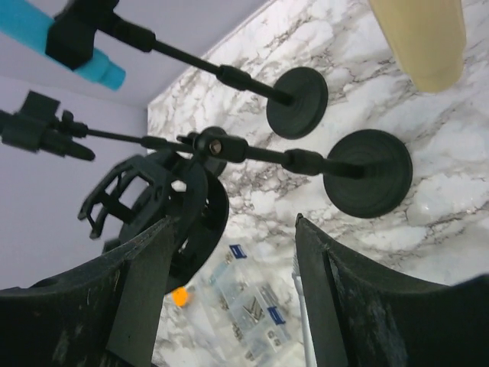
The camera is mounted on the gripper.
Side offset from my fingertips to the blue microphone? Answer in inches. 6.6 left
What distance along the pointing axis separates the jaws from the blue microphone? Answer in inches. 6.6
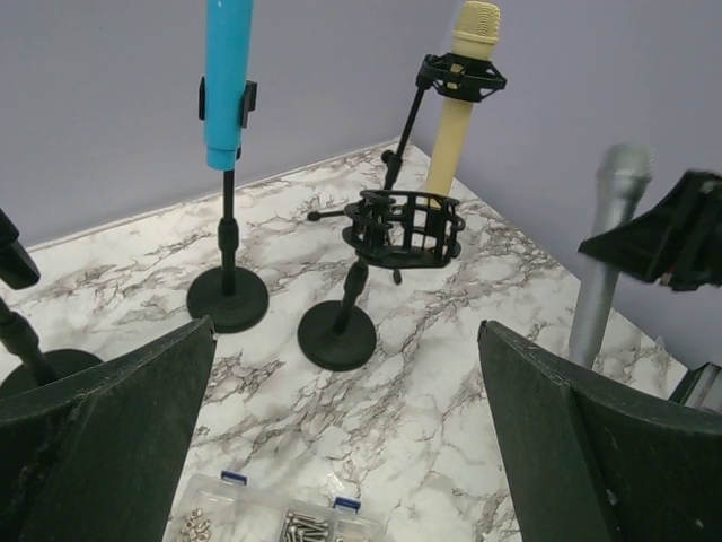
Side offset from my fingertips to the cream microphone at (x=477, y=23)? Answer in inches. 4.9 right
What distance along the pointing axis separates the jaws from the blue microphone at (x=229, y=17)? Answer in inches. 11.0
